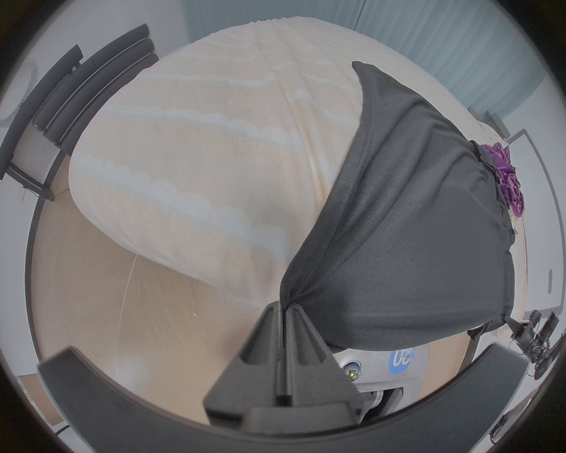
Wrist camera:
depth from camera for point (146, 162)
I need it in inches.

3.7 inches.

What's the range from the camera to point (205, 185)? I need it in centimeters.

9.5 centimeters.

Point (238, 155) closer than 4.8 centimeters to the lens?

No.

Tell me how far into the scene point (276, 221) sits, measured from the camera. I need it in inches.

3.8 inches.

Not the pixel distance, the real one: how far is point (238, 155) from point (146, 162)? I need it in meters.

0.078 meters.

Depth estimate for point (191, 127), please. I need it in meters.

0.105 meters.

